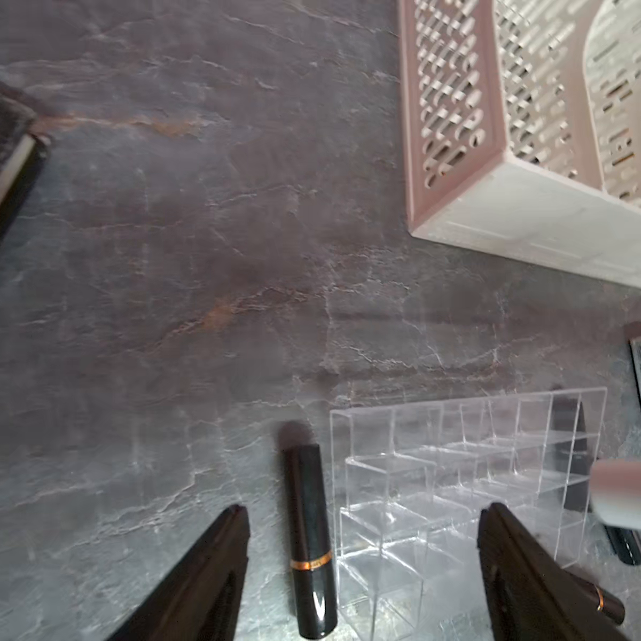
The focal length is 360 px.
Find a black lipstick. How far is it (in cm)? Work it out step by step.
Location: (307, 533)
Edge pixels: (290, 542), (330, 538)
Span in pixels = √((330 − 290)² + (542 − 538)²) = 40 px
Actual span ≈ 1.9 cm
Distance from the camera = focal length × actual span / span in pixels = 360 × 1.9 / 40 = 17.1 cm
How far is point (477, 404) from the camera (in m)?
0.252
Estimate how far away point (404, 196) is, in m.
0.261
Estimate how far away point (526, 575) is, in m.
0.069
